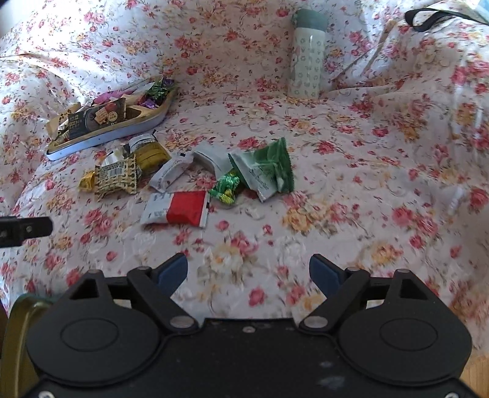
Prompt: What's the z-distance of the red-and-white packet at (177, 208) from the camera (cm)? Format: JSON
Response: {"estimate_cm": 23.0}

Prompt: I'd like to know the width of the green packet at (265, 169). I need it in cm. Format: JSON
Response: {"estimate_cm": 5.6}

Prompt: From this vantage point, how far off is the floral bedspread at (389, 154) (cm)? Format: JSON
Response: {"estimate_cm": 27.4}

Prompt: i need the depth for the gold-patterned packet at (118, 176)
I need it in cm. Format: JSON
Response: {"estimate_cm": 25.8}

